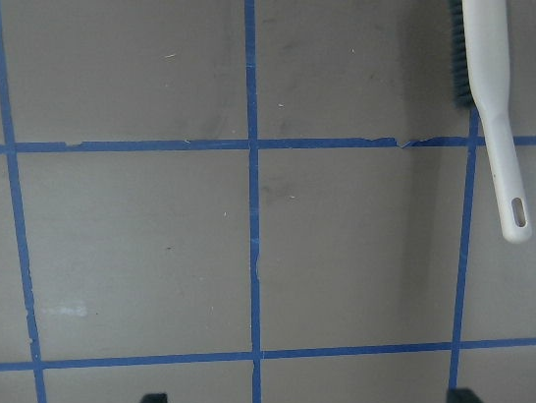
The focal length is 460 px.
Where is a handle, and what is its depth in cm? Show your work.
Location: (499, 140)
Edge pixels: (496, 115), (519, 242)
Size in the image = √((519 - 496)² + (242 - 115)²) = 129 px
Physical size ≈ 12.1 cm
Depth = focal length × physical size / size in the image = 460 × 12.1 / 129 = 43.1 cm
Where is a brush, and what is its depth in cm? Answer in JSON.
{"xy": [479, 20], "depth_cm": 41.3}
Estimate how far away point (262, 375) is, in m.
0.53
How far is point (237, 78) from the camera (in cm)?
45.9
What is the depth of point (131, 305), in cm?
50.2
